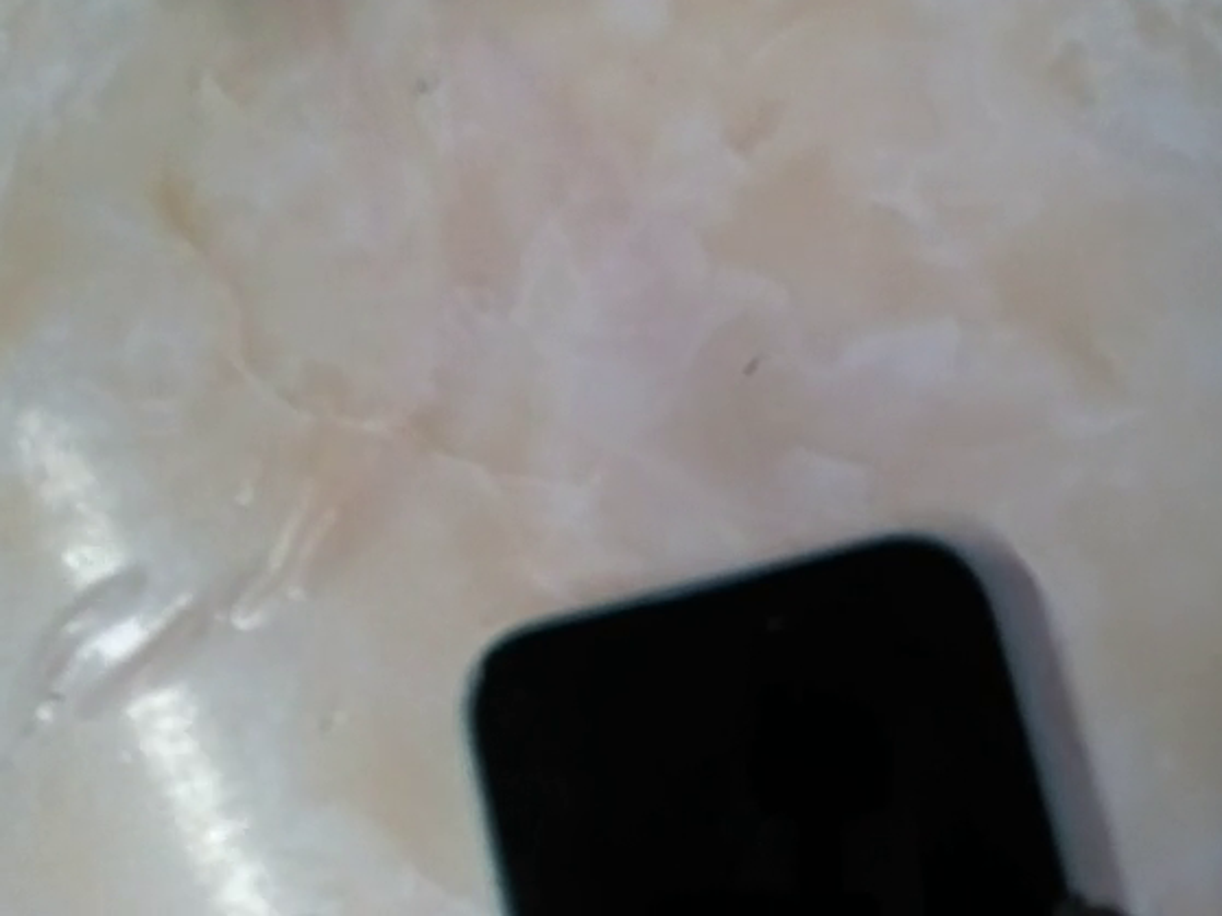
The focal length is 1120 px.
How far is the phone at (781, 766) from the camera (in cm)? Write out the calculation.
True span ≈ 6.9 cm
Edges: (491, 827), (1021, 716)
Apparent span = √((1021 - 491)² + (827 - 716)²) = 541 px
Depth = focal length · true span / apparent span = 1120 · 6.9 / 541 = 14.3 cm
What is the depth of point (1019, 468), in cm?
15.2
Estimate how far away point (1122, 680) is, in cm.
14.2
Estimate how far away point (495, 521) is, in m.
0.16
